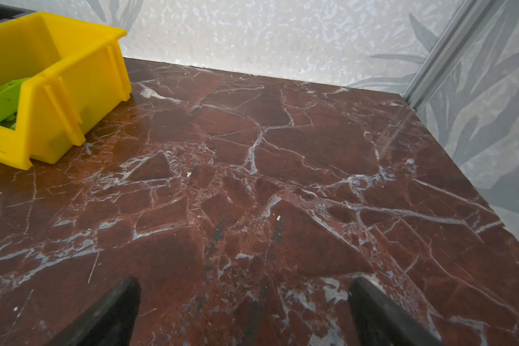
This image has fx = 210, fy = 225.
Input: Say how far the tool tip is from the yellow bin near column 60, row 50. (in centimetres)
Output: 37.0 cm
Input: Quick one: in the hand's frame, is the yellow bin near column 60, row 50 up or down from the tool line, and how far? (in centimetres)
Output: 8.6 cm up
